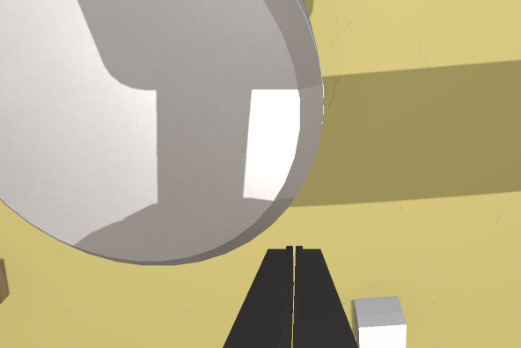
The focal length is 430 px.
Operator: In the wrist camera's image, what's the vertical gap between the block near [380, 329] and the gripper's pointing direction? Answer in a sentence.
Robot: The vertical component of the block near [380, 329]'s offset from the gripper axis, in the wrist image, is 10 centimeters down.
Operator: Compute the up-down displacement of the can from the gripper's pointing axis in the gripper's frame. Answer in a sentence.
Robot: According to the wrist camera, the can sits relative to the claw's center line at 5 centimeters up.
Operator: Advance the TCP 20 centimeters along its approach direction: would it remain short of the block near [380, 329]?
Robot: Nope
